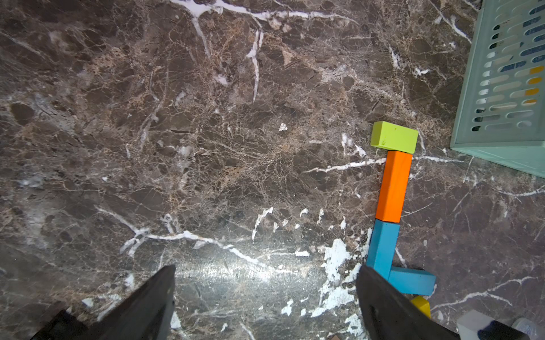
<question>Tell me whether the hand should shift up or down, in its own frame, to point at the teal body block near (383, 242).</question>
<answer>down</answer>
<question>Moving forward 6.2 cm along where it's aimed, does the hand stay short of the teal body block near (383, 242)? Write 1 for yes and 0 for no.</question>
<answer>1</answer>
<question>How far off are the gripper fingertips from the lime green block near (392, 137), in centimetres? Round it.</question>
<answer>24</answer>
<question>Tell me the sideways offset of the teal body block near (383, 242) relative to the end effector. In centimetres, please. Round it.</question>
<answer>right by 16</answer>
